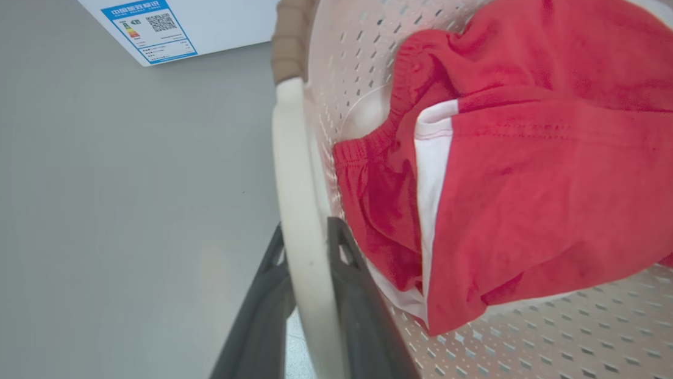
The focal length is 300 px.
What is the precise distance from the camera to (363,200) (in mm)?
184

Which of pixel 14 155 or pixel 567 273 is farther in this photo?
pixel 14 155

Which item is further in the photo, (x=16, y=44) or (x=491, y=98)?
(x=16, y=44)

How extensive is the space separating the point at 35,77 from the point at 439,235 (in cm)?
57.6

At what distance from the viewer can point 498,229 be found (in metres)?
0.16

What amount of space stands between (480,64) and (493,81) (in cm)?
1.2

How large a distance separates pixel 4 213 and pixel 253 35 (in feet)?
1.37

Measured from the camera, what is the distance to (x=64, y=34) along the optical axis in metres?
0.40

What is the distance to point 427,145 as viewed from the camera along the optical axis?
6.28 inches

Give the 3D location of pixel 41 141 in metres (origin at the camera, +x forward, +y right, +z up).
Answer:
(0.376, -0.413, 0.067)

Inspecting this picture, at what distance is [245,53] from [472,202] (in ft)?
1.20

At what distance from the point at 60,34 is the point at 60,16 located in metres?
0.03

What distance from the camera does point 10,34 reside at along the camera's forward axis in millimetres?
393

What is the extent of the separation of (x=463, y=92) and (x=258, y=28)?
303mm

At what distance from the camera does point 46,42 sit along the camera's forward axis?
395 mm

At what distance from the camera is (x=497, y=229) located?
15.7cm

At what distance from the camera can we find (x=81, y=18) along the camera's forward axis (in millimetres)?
402

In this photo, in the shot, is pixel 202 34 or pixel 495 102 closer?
pixel 495 102

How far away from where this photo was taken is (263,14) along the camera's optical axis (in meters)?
0.34

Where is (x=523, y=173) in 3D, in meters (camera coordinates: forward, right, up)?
(0.156, 0.095, 0.008)

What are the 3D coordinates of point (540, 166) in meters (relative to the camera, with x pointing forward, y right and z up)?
(0.155, 0.103, 0.012)
